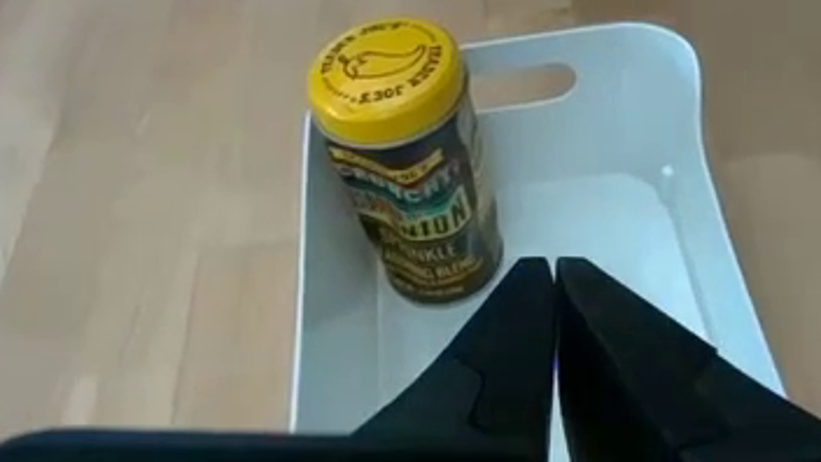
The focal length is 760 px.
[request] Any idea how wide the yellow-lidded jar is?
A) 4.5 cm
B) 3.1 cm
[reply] A
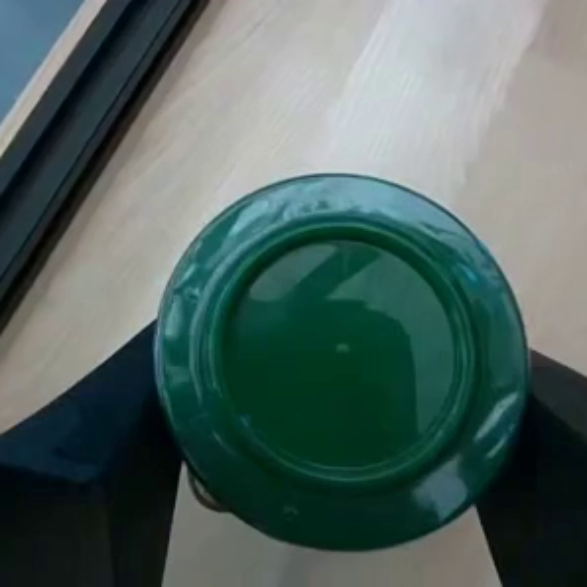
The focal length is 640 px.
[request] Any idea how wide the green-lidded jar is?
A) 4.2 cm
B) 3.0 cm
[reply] A
